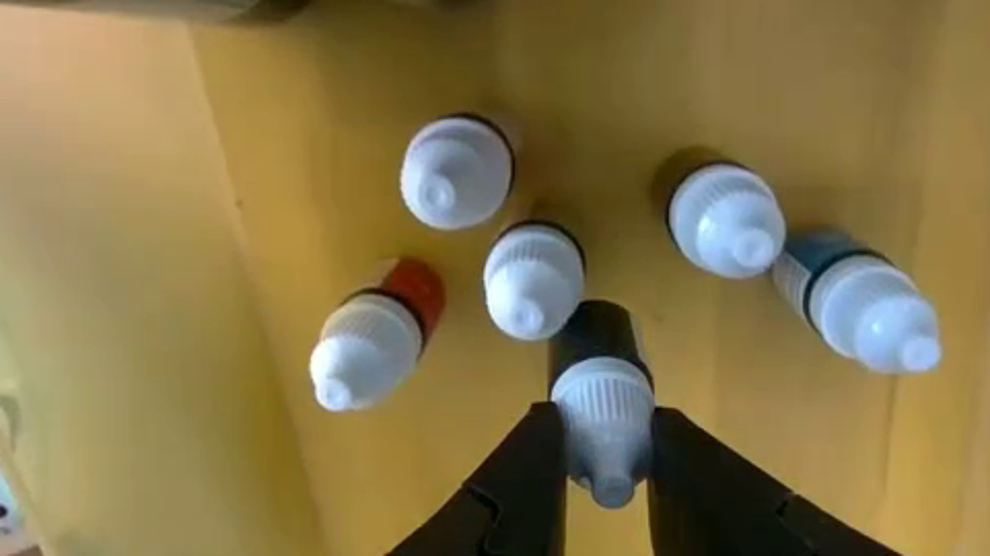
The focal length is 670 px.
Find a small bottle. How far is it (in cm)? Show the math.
Pixel: (859, 301)
Opposite edges: (824, 339), (896, 267)
Apparent size = sqrt((896 - 824)**2 + (339 - 267)**2) = 102 px
Physical size ~ 1.7 cm
Distance from the camera = focal length * physical size / apparent size = 670 * 1.7 / 102 = 11.2 cm
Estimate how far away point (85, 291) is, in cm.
14.3
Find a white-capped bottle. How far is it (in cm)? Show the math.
Pixel: (457, 174)
Opposite edges: (456, 116), (456, 227)
Apparent size = 227 - 116 = 111 px
Physical size ~ 1.8 cm
Distance from the camera = focal length * physical size / apparent size = 670 * 1.8 / 111 = 10.9 cm
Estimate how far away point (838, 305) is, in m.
0.12
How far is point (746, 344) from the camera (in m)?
0.15
